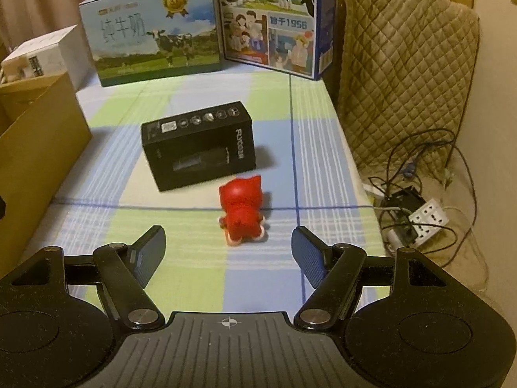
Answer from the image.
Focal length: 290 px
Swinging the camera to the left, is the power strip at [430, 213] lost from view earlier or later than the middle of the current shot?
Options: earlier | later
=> earlier
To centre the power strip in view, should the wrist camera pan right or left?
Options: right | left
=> right
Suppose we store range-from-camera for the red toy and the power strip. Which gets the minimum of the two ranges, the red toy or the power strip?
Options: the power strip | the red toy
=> the red toy
